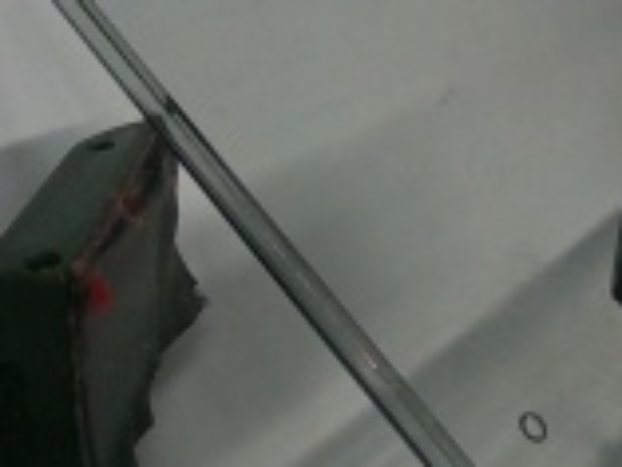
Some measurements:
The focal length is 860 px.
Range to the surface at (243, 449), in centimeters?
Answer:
Its depth is about 11cm.
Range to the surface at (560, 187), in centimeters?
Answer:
Its depth is about 16cm.
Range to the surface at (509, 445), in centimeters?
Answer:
Its depth is about 13cm.
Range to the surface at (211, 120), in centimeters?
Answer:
Its depth is about 12cm.
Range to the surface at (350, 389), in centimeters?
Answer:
Its depth is about 12cm.
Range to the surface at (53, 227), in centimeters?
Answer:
Its depth is about 7cm.
